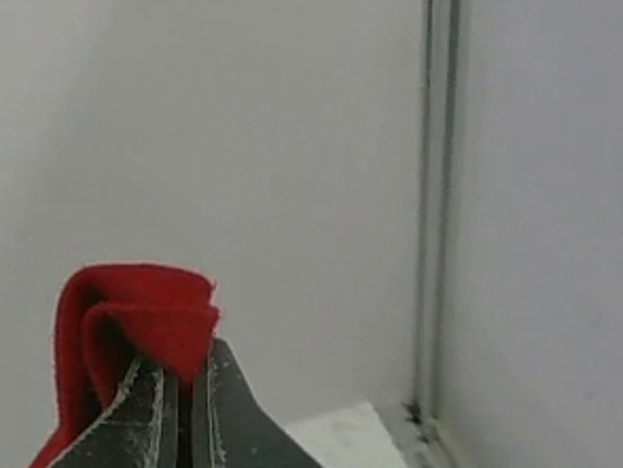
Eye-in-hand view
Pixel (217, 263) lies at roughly 77.6 centimeters from the camera.
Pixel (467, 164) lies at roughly 76.0 centimeters from the camera.
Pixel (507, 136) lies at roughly 68.5 centimeters from the camera.
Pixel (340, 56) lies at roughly 70.4 centimeters from the camera.
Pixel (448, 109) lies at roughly 74.9 centimeters from the camera.
